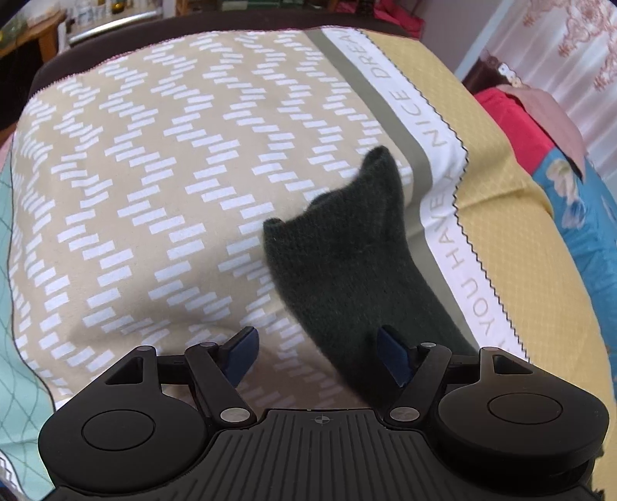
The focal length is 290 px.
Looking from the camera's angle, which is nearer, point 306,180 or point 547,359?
point 306,180

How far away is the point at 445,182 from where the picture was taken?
8.44 inches

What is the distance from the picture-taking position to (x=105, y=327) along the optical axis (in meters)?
0.100

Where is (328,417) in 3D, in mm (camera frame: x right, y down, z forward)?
(2, 37, 62)

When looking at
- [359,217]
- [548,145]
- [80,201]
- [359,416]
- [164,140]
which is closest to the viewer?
[359,416]

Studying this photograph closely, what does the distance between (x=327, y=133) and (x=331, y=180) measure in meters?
0.037

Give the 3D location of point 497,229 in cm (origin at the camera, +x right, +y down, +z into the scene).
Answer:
(19.1, -3.5, 26.5)

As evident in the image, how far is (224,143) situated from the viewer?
0.453 feet

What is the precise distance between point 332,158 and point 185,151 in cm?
8.3

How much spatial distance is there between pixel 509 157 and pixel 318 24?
0.248 meters

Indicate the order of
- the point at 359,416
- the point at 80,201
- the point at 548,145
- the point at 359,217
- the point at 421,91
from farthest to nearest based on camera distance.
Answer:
the point at 548,145 > the point at 421,91 > the point at 359,217 > the point at 80,201 > the point at 359,416

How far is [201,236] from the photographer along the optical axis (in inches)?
4.76

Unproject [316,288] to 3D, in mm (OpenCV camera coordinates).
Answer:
(-2, 16, 178)

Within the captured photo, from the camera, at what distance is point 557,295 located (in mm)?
268

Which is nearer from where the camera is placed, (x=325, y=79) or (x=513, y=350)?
(x=325, y=79)

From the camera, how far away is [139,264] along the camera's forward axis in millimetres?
107

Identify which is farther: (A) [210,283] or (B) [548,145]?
(B) [548,145]

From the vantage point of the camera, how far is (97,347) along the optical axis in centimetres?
9.9

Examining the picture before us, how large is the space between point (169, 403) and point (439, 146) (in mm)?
233

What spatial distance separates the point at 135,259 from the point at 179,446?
8.8cm

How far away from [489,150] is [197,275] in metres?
0.278

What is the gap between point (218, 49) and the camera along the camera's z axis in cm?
15.7

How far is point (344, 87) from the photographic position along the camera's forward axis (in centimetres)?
18.7
